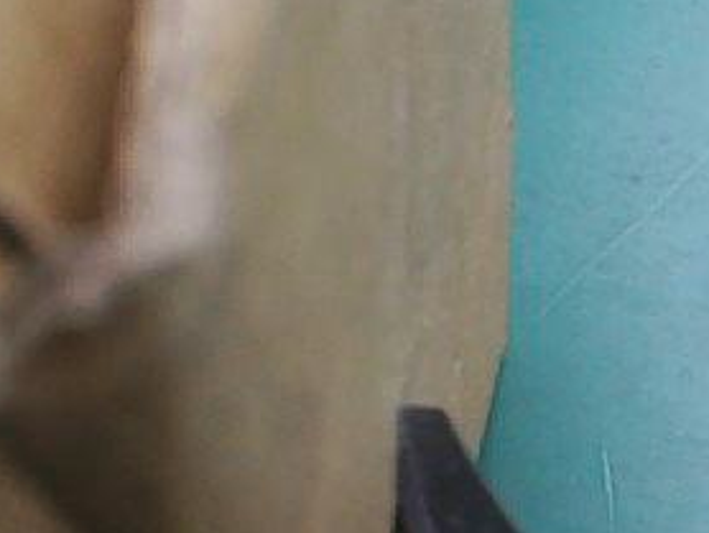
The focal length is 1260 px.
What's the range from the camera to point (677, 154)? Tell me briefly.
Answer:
The depth of point (677, 154) is 23.3 centimetres.
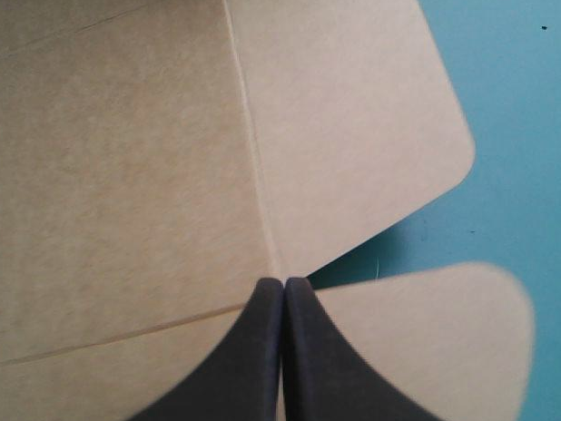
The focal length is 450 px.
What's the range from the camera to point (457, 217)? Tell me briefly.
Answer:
The depth of point (457, 217) is 26.2 centimetres.
